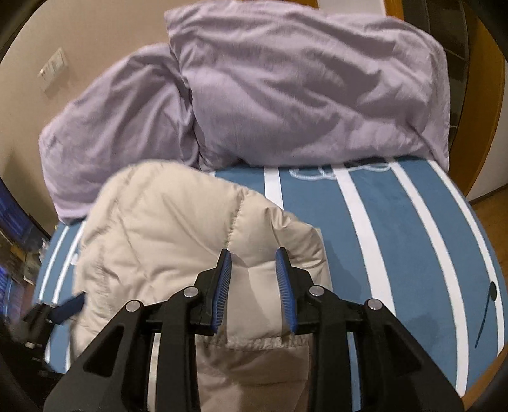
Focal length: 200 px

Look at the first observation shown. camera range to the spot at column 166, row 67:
28.8 cm
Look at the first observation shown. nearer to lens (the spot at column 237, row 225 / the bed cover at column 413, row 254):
the spot at column 237, row 225
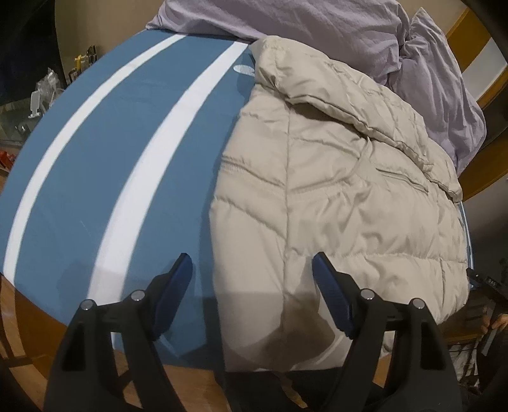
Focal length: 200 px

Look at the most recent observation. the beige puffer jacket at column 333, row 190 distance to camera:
14.1 cm
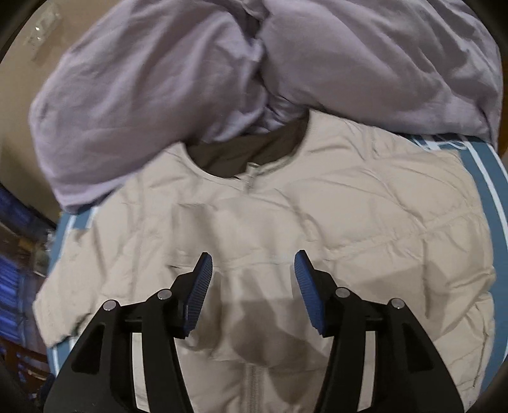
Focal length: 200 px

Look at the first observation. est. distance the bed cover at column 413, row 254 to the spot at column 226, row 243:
24.9 cm
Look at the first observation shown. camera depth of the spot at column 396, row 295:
16.9 cm
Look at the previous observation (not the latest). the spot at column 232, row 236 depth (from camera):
11.2 cm
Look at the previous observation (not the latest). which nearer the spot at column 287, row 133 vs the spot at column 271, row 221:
the spot at column 271, row 221
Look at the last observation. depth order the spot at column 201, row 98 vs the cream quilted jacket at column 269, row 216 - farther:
the spot at column 201, row 98
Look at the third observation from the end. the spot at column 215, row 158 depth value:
37.6 cm
